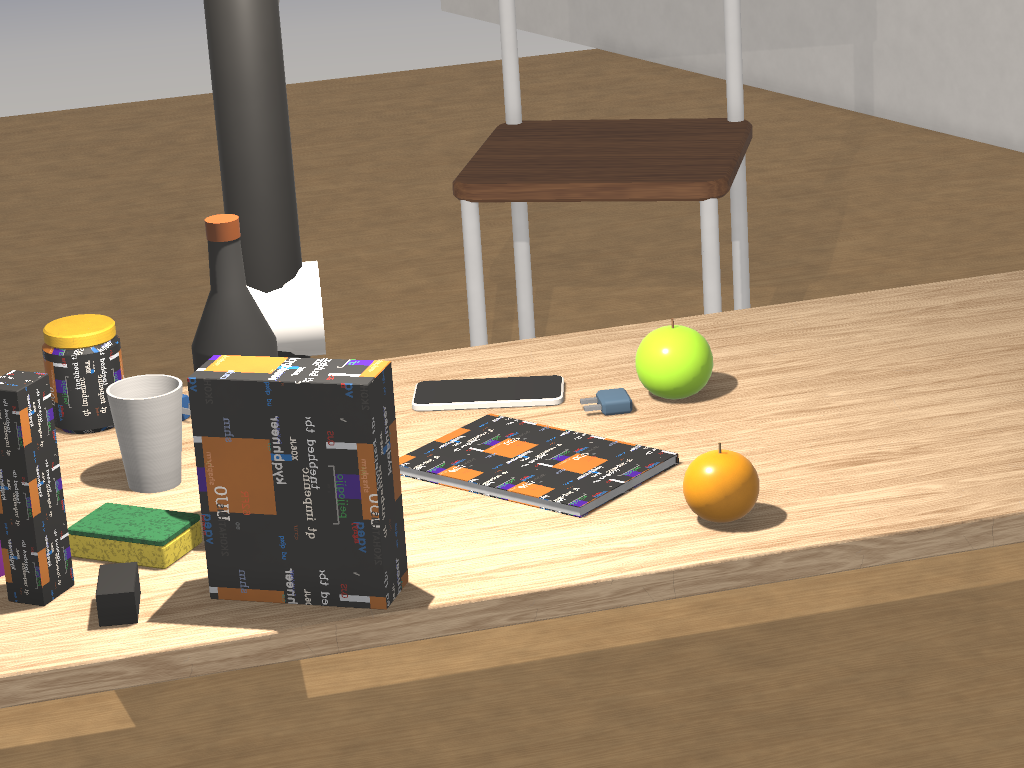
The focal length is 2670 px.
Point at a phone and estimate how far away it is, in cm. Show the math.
Pixel: (488, 393)
Opposite edges: (413, 396), (563, 390)
Size in pixels = √((563 - 413)² + (396 - 390)²) = 150 px
Physical size ≈ 15.5 cm
Distance = focal length · physical size / size in pixels = 2670 · 15.5 / 150 = 275.9 cm
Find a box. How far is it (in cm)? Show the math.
Pixel: (31, 493)
Opposite edges: (13, 370), (42, 605)
Size in pixels = √((42 - 13)² + (605 - 370)²) = 237 px
Physical size ≈ 20.7 cm
Distance = focal length · physical size / size in pixels = 2670 · 20.7 / 237 = 233.2 cm
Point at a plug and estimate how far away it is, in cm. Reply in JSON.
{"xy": [609, 402], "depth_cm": 268.2}
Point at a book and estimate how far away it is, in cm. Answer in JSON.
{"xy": [536, 464], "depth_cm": 254.0}
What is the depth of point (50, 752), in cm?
343.1
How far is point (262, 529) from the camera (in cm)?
227.4
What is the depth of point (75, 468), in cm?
263.8
